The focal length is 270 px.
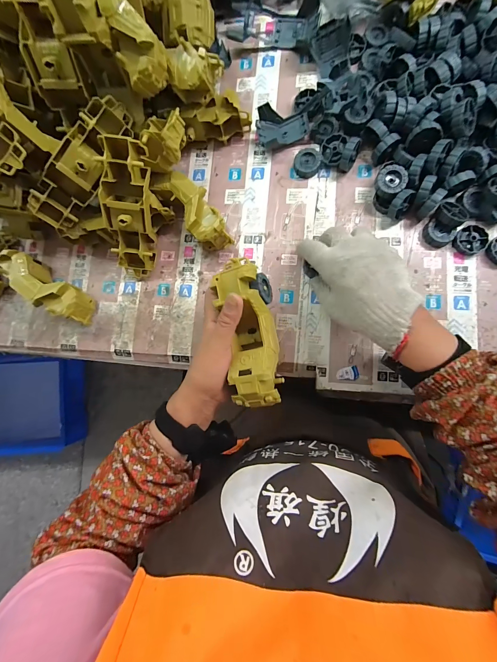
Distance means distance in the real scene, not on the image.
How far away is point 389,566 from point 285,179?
46.3 cm

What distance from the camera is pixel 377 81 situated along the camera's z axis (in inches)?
15.66

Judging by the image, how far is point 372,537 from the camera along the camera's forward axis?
0.740 feet

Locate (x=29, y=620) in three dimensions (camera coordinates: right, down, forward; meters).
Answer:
(-0.170, 0.225, 0.212)

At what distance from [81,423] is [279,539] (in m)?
1.207

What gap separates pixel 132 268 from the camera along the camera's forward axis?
421 millimetres

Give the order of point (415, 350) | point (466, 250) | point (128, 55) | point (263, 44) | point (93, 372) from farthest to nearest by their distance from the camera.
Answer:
point (93, 372) > point (263, 44) > point (466, 250) > point (128, 55) > point (415, 350)

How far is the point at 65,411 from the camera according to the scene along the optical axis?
109.7cm

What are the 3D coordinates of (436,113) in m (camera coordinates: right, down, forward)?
(0.237, -0.274, 0.345)

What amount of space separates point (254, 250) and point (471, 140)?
32.9 cm

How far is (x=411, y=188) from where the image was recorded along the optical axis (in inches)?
14.26

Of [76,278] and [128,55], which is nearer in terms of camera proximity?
[128,55]

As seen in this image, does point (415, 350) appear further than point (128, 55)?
No

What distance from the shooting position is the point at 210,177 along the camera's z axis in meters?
0.437

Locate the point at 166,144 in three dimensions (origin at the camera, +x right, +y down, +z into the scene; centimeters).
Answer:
(-10.3, -23.4, 34.2)

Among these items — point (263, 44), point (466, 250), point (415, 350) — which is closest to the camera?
point (415, 350)

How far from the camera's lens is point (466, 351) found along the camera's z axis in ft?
0.873

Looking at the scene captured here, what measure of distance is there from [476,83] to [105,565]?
0.676 m

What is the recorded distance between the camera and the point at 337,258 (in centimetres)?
30.9

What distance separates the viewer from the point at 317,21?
1.335ft

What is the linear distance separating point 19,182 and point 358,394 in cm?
57.6

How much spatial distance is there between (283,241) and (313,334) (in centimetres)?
14.5

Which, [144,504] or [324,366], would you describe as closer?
[144,504]
